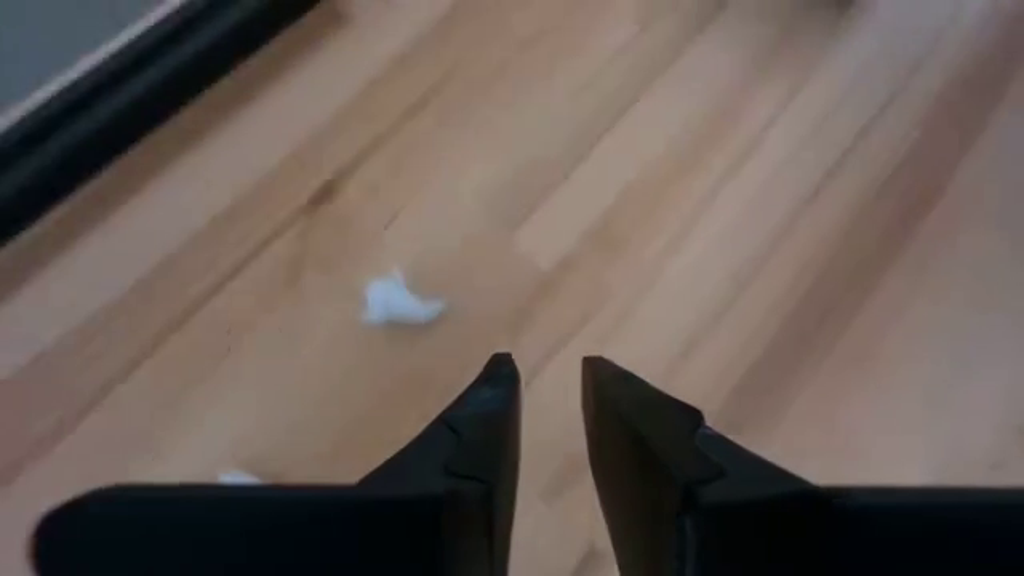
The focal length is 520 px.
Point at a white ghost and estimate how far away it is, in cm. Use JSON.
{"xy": [396, 306], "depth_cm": 20.2}
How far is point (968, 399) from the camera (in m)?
0.238
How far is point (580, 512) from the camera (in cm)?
20.4
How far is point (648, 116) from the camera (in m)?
0.239
